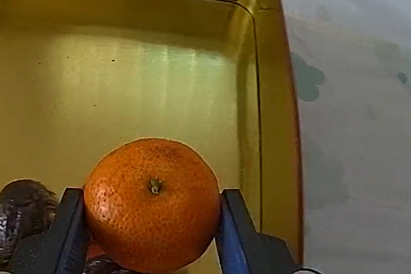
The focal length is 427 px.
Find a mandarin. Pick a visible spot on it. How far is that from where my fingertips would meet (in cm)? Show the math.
Where the fingertips would meet: pixel (152, 203), depth: about 13.1 cm
Mandarin: pixel (150, 205), depth: about 10.2 cm
Forward = object depth - fingertip depth = 10.2 - 13.1 = -2.9 cm
Right of the fingertips: about 0.0 cm
Down from the fingertips: about -0.7 cm
Distance = sqrt(forward^2 + right^2 + down^2) = sqrt((-2.9)^2 + 0.0^2 + (-0.7)^2) = 3.0 cm
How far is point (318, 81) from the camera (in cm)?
23.1
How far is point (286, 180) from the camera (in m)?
0.155
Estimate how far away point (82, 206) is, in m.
0.108
